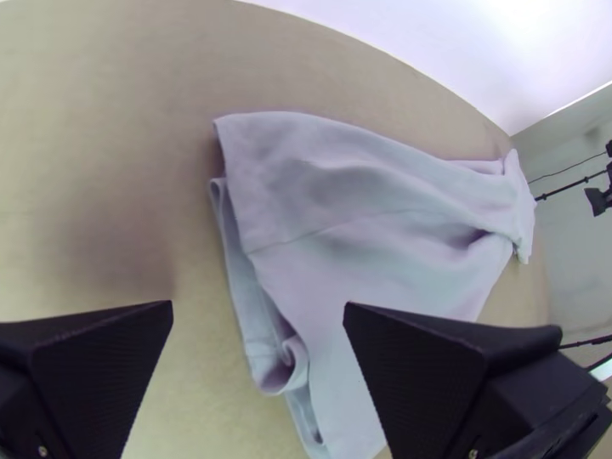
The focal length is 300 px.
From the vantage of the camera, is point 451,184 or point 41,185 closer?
point 41,185

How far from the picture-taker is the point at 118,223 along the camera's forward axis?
0.369 feet

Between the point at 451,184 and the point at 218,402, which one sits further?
the point at 451,184

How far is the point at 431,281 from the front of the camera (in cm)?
18.7

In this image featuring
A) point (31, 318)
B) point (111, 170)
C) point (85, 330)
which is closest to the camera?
point (85, 330)

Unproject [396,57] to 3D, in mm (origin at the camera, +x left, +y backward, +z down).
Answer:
(-131, -335, -230)

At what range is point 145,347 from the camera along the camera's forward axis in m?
0.076

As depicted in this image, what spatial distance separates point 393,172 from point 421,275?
6.9 cm

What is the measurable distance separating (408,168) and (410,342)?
15.6 centimetres

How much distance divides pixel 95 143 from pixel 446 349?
161 mm

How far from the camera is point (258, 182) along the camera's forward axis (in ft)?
0.446

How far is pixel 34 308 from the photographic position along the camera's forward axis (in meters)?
0.080

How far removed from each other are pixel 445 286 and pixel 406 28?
0.320 m

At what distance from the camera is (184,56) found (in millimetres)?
153

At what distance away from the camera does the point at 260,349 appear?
133 mm

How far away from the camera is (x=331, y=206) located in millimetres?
154

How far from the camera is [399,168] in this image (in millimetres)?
194

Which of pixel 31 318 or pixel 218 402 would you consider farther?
pixel 218 402

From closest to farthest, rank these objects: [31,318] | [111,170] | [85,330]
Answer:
[85,330] < [31,318] < [111,170]

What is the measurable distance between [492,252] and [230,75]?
26.7cm

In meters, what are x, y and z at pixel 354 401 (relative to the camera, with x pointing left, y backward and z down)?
(-0.030, -0.141, 0.094)

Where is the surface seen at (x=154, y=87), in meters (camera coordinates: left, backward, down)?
(0.083, -0.137, -0.083)

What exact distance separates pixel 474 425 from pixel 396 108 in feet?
0.966
